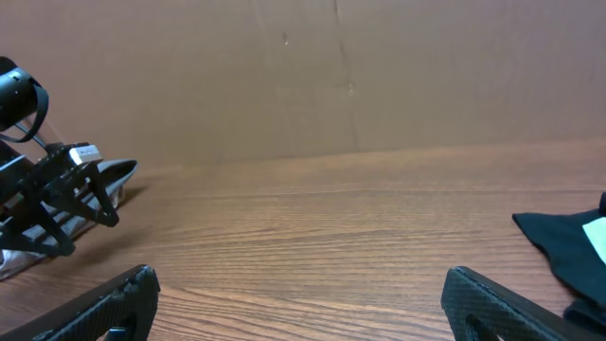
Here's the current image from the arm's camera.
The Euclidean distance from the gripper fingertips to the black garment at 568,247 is 13.5 in.
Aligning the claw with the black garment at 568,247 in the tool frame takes 10.5 in to the right and 5.0 in down.
